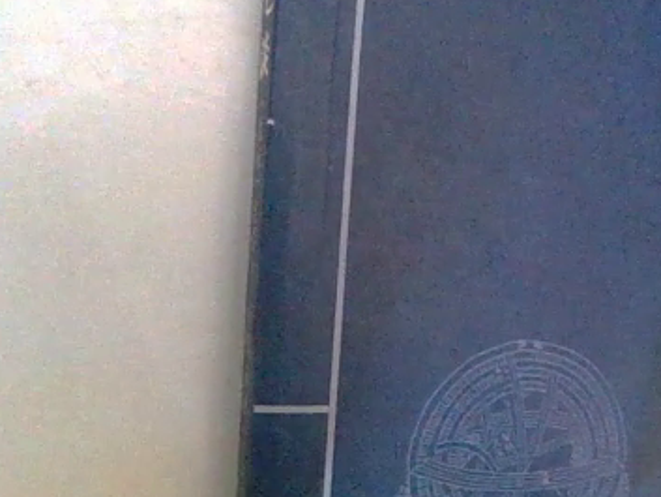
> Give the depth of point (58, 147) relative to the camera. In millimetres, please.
85 millimetres
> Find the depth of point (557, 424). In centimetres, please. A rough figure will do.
9 centimetres
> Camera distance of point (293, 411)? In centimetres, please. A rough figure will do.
9 centimetres
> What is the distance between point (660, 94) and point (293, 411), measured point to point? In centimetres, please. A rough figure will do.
6 centimetres
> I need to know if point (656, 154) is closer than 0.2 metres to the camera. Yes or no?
yes
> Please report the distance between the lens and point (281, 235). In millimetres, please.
85 millimetres
